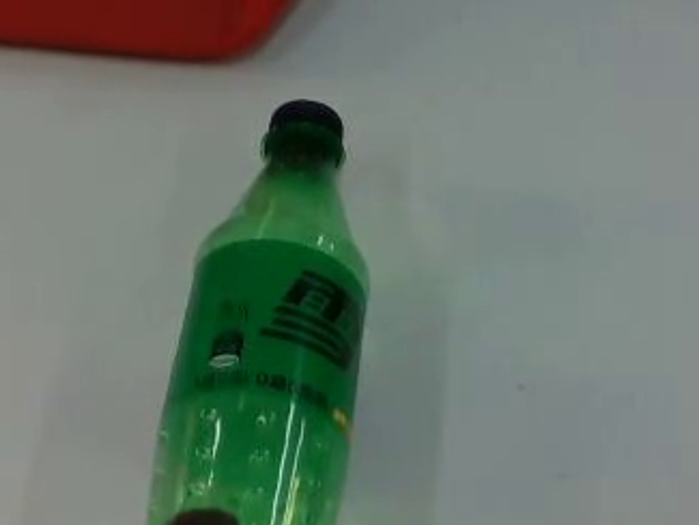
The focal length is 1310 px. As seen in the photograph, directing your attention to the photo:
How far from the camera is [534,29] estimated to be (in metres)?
0.584

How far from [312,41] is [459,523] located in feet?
0.788

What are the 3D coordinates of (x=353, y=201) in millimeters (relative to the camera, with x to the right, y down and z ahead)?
(2, -24, 517)

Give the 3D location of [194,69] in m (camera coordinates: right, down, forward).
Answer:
(-0.067, -0.084, 0.564)

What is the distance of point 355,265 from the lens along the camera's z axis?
443 mm

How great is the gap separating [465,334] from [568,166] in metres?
0.096

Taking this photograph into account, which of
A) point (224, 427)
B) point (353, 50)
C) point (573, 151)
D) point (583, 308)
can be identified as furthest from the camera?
point (353, 50)

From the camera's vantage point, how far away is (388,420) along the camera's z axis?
454 millimetres

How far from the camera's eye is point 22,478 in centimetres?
43.7

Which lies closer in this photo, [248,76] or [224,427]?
[224,427]

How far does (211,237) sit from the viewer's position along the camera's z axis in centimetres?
44.7

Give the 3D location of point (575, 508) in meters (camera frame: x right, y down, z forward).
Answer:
(0.074, 0.080, 0.434)

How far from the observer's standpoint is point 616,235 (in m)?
0.508

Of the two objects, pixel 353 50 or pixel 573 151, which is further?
pixel 353 50

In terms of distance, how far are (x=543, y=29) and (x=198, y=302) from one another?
0.787 feet

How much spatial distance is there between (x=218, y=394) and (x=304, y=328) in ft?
0.119

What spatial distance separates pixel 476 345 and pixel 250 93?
0.157 m

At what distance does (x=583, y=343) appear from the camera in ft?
1.562

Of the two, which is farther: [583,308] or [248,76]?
[248,76]

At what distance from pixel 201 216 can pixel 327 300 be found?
109 mm

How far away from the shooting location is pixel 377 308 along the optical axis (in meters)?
0.484

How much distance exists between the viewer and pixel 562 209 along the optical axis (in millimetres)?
517

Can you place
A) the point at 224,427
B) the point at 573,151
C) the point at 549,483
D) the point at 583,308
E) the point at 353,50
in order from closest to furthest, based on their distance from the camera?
the point at 224,427 → the point at 549,483 → the point at 583,308 → the point at 573,151 → the point at 353,50
